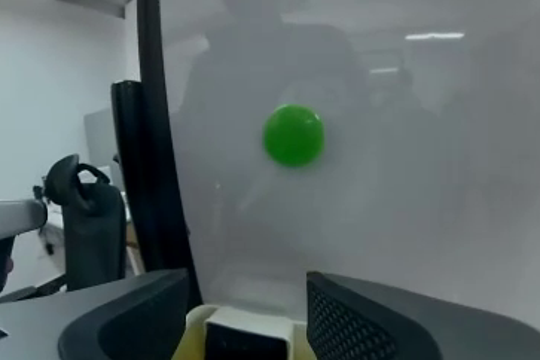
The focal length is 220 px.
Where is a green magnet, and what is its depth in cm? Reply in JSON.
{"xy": [295, 139], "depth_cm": 10.1}
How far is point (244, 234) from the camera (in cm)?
12.8
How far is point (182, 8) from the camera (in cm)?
12.2
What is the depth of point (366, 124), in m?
0.096
